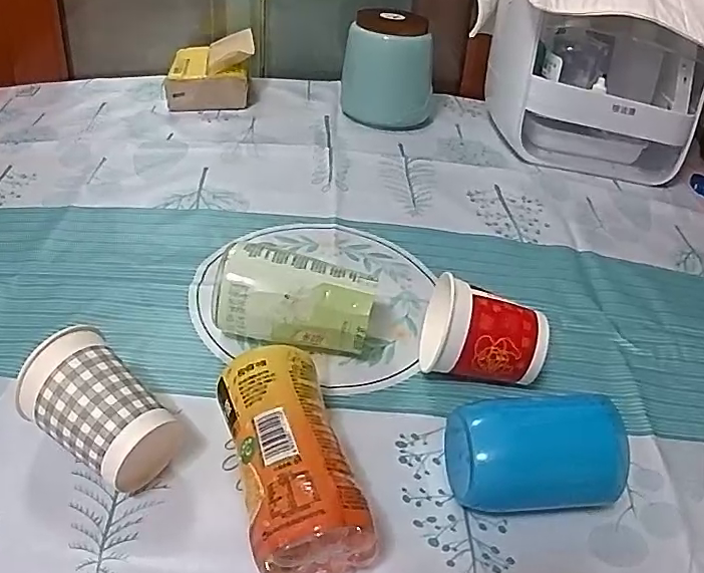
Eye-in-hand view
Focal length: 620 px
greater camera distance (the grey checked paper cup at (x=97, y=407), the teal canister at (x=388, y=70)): the teal canister
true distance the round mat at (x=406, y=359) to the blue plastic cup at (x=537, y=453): 0.144 m
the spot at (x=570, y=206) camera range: 0.685 m
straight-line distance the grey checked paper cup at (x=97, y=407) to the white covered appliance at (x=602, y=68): 0.662 m
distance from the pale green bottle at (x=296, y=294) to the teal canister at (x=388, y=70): 0.420 m
